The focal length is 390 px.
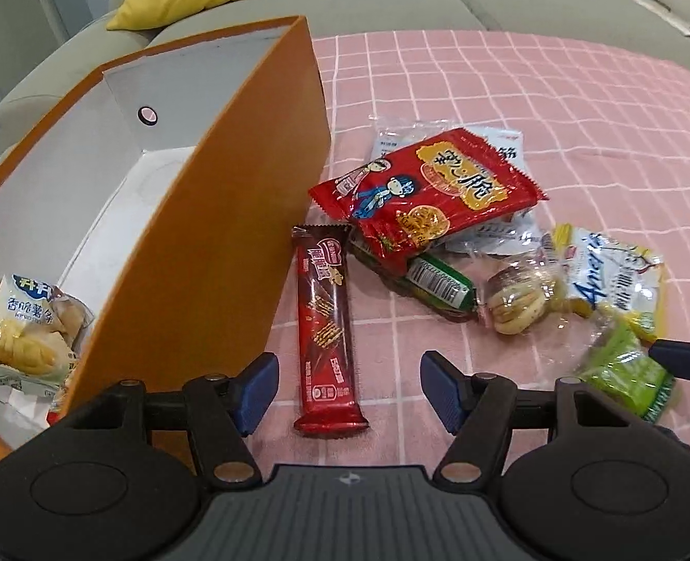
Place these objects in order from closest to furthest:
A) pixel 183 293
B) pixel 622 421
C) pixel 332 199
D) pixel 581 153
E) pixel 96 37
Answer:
pixel 622 421
pixel 183 293
pixel 332 199
pixel 581 153
pixel 96 37

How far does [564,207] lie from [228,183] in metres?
0.219

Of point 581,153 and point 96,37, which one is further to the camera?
point 96,37

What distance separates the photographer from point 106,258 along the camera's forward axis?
0.894 ft

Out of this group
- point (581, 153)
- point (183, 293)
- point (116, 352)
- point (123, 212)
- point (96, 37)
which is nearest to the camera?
point (116, 352)

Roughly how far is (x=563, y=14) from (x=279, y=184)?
64.2cm

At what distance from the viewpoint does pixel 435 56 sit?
0.384 m

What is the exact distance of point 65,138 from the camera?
0.249 meters

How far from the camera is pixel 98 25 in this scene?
0.699 metres

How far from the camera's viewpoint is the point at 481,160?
224 mm

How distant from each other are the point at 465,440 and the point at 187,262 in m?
0.112

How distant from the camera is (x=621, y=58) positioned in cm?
36.7

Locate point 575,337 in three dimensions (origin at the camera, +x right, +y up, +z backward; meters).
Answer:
(0.127, -0.033, -0.184)

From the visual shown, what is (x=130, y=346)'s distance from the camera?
107 mm

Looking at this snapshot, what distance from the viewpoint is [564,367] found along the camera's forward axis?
0.586ft

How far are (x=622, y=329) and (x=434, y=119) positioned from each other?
0.235 meters

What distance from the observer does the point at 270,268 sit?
8.31 inches

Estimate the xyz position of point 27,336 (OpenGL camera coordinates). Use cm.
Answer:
(-18.9, -3.5, -17.0)

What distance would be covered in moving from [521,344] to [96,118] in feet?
1.253

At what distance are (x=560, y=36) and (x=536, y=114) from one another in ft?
0.924

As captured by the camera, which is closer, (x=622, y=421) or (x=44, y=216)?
(x=622, y=421)

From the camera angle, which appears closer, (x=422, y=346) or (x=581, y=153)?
(x=422, y=346)

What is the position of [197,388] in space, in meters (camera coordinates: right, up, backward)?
(-0.039, -0.029, -0.095)
